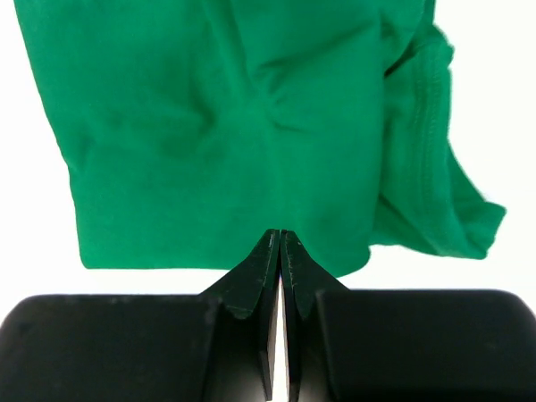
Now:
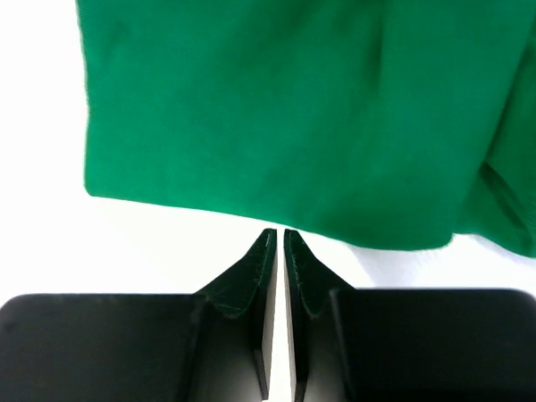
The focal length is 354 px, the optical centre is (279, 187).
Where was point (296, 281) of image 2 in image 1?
on the gripper
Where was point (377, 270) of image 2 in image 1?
hidden
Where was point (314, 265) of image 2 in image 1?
on the gripper
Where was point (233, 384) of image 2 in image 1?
on the gripper
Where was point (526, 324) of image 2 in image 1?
on the gripper
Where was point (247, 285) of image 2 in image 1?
on the gripper
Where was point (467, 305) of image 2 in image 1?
on the gripper
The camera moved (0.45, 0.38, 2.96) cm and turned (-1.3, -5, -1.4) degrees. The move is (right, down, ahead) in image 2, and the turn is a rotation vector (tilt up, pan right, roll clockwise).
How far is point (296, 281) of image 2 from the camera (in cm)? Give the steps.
Match in image 1: it moves with the camera, so can't triangulate
Depth ≈ 9.1 cm
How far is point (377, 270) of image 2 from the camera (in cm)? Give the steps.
Match in image 1: hidden, so can't triangulate
Depth ≈ 18.1 cm
